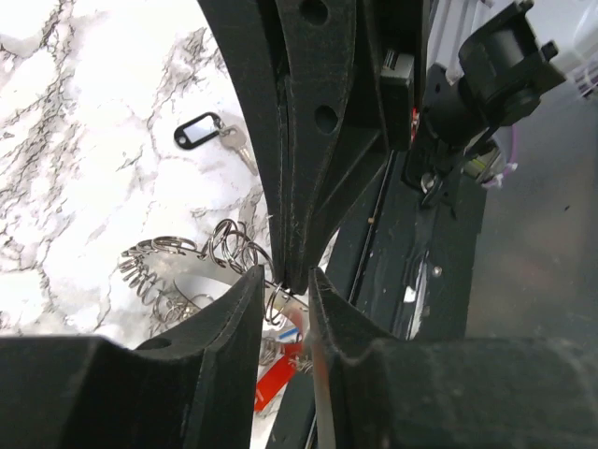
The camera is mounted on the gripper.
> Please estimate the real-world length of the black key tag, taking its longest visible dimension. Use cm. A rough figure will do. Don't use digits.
Five centimetres.
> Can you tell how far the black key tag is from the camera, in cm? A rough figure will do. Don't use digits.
Thirty-three centimetres.
